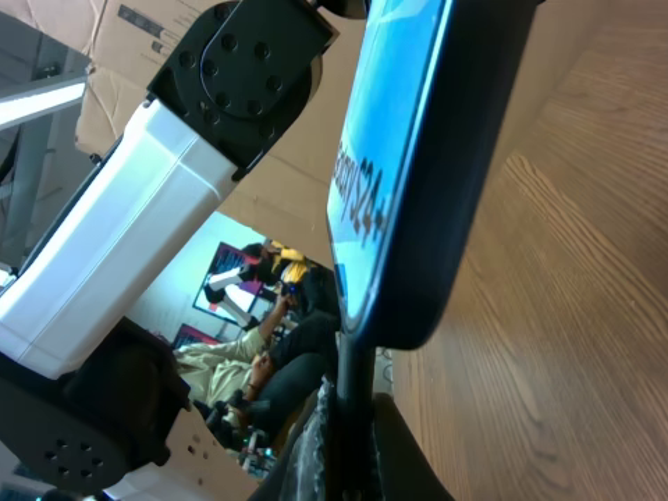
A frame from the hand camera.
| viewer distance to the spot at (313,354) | 210.9 centimeters |
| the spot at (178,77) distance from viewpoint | 20.7 centimeters |
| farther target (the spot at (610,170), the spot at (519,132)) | the spot at (519,132) |
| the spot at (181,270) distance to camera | 359.1 centimeters |
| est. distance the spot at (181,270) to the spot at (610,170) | 345.3 centimeters |
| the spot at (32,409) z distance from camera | 27.3 centimeters |
